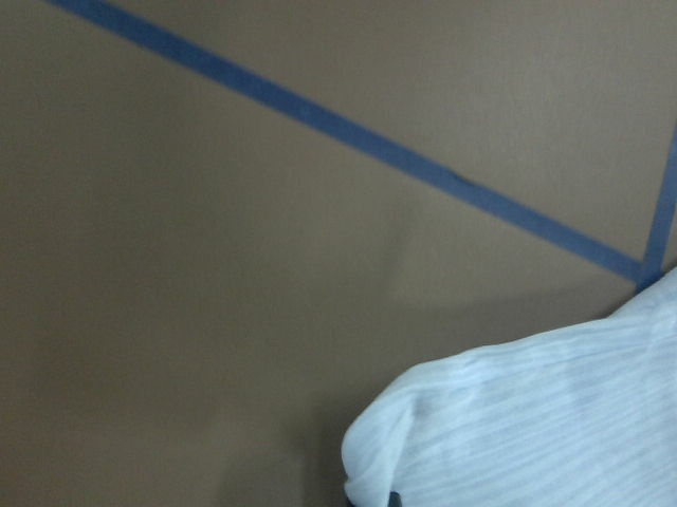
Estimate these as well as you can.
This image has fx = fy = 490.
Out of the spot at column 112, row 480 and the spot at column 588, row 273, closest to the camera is the spot at column 112, row 480.
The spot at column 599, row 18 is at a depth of 23.7 cm.
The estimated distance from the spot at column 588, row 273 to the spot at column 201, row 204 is 16.6 cm.
